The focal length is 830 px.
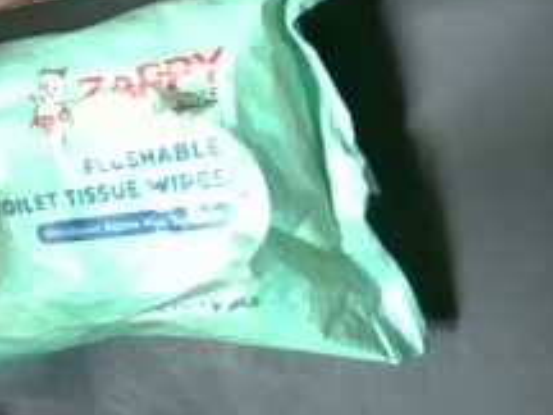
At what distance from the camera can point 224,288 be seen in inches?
6.41

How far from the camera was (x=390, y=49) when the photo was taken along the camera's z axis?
168 millimetres

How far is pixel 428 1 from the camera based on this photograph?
6.44 inches

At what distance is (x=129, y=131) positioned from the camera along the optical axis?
0.539 feet

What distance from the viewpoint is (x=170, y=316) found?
0.169m

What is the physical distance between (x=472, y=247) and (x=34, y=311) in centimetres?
9.4

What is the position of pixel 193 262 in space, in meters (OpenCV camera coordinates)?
(-0.017, 0.011, 0.163)

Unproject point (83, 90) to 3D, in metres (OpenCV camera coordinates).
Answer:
(-0.040, -0.024, 0.168)

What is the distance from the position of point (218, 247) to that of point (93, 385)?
0.071 metres

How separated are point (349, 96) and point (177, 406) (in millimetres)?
85

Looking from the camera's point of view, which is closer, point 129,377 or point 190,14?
point 190,14

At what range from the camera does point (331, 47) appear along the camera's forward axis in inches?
6.78

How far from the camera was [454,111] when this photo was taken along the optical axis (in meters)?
0.167

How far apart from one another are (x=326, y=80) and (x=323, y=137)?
1.1cm

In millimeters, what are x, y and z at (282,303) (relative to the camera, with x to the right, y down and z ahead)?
(1, 18, 162)

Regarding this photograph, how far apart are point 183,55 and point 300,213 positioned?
0.038 metres

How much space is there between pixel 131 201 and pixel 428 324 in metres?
0.066

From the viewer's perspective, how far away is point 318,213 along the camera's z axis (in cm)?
16.1

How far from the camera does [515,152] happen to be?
16.5cm

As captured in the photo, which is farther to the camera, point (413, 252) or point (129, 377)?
point (129, 377)
